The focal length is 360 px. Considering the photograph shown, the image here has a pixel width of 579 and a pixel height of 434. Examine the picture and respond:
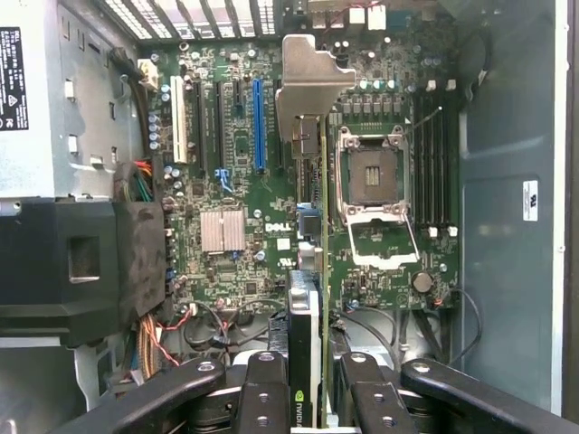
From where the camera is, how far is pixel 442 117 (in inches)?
14.42

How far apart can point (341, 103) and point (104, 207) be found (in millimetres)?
246

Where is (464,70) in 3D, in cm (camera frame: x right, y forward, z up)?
(17.5, 35.1, 14.9)

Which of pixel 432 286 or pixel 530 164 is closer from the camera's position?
pixel 530 164

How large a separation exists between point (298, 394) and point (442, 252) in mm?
303

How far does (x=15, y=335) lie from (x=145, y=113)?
228 mm

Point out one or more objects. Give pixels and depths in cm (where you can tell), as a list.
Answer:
- gpu [303, 312]
- motherboard [227, 235]: 37.0 cm

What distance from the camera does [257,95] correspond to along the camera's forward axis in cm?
36.1

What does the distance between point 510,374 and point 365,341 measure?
13.9 cm

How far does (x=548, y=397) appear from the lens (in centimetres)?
24.3

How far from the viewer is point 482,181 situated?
330 millimetres

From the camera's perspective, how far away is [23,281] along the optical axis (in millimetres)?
229

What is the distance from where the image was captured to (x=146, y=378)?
0.944ft

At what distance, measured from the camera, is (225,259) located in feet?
1.234

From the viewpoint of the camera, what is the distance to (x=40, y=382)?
305 mm

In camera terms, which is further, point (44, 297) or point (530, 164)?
point (530, 164)

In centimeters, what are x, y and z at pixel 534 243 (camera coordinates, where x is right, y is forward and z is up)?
(18.1, 25.9, -1.7)

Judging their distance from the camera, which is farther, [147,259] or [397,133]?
[397,133]
